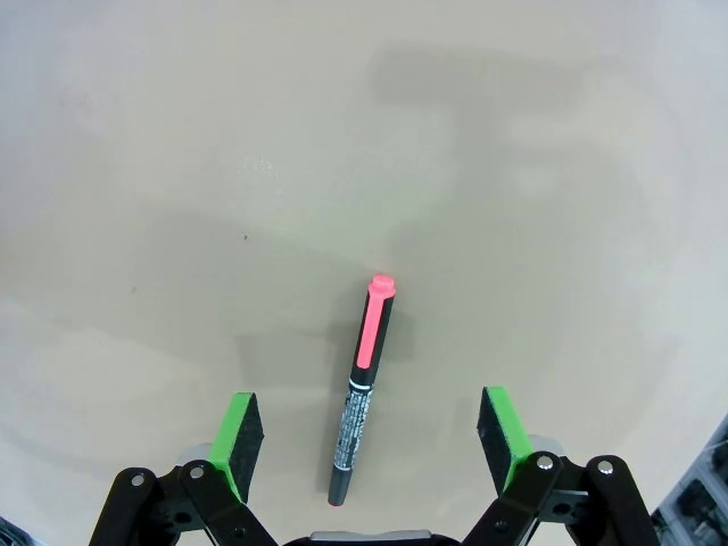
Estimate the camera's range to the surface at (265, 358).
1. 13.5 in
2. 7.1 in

2. 7.1 in

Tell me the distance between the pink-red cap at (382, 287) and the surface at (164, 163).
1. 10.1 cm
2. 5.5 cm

1. 10.1 cm

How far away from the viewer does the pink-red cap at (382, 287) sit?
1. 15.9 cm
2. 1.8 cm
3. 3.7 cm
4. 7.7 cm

1. 15.9 cm

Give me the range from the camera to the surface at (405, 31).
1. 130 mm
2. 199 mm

1. 130 mm

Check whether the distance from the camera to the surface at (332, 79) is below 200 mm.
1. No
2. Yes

2. Yes

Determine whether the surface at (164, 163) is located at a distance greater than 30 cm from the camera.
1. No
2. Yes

1. No

